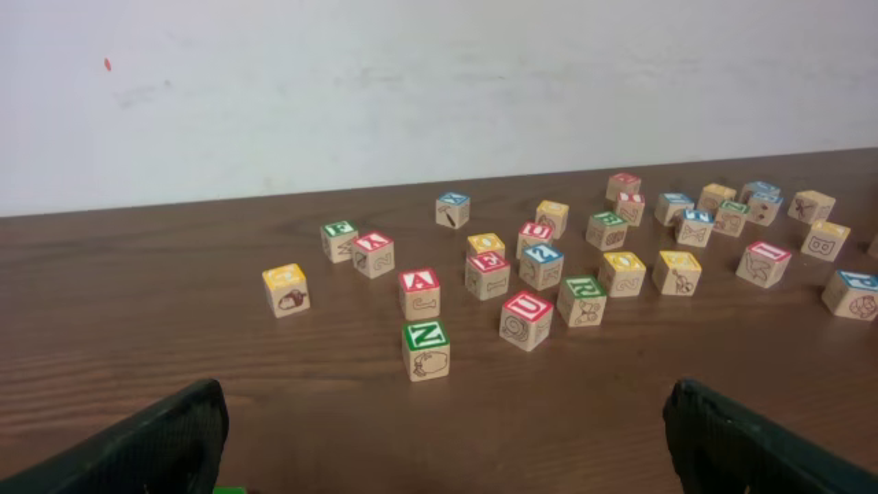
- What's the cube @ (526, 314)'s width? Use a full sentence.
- Width-wise, the cube @ (526, 314) comes in at 39 mm.
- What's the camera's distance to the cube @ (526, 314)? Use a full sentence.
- The estimated depth of the cube @ (526, 314) from the camera is 336 mm.
